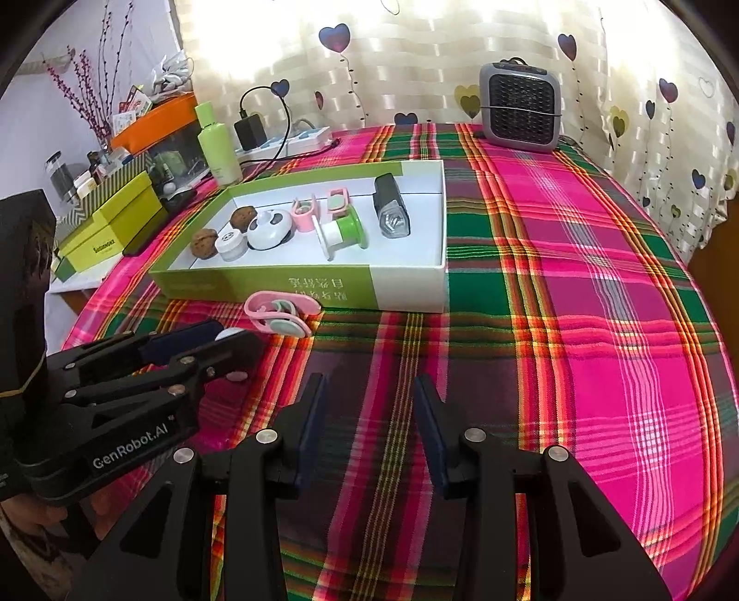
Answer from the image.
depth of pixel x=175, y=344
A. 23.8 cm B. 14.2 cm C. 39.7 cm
B
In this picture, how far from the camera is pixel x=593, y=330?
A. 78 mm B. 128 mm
B
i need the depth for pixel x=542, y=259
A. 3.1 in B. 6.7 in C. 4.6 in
B
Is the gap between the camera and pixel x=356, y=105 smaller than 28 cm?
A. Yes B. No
B
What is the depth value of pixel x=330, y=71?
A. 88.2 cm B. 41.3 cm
B
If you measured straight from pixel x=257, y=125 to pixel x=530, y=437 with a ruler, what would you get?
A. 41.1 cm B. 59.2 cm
B
